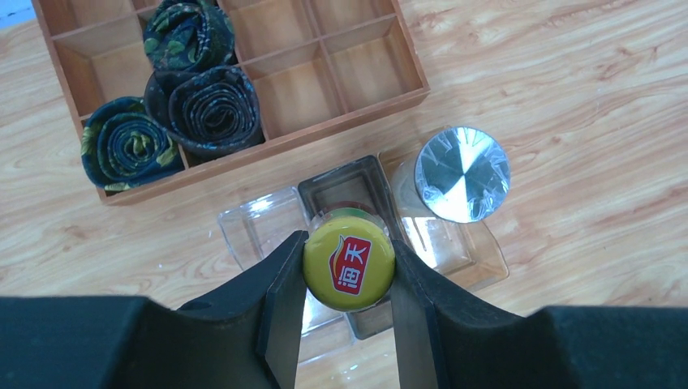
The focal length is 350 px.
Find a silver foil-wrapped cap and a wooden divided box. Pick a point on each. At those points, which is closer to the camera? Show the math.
Silver foil-wrapped cap: at (462, 177), depth: about 24.5 cm
Wooden divided box: at (328, 58), depth: about 35.5 cm
Compare the depths: 24.5 < 35.5
Closer to the camera: silver foil-wrapped cap
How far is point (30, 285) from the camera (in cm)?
37.7
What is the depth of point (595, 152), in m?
0.414
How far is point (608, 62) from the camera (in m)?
0.419
